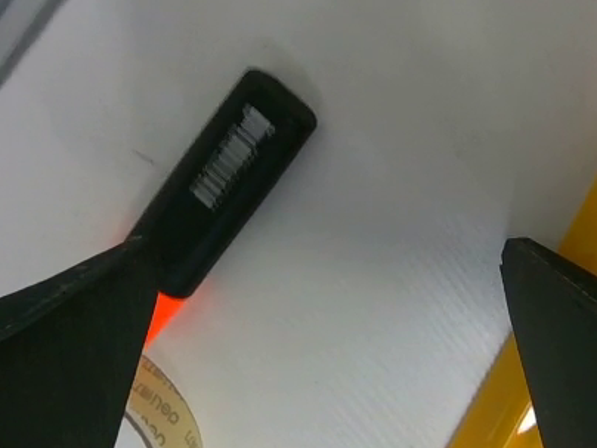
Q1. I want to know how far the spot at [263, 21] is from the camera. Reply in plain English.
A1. Close to 15 cm.

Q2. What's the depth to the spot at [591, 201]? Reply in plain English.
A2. It's about 13 cm away.

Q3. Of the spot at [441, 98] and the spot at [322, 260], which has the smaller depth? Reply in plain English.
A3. Pretty sure it's the spot at [441, 98].

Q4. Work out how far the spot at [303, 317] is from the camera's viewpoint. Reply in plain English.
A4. That's 18 cm.

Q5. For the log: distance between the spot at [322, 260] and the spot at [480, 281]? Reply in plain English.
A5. It's about 5 cm.

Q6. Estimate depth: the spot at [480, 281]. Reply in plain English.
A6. Approximately 15 cm.

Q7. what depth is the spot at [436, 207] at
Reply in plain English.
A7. Estimated at 15 cm.

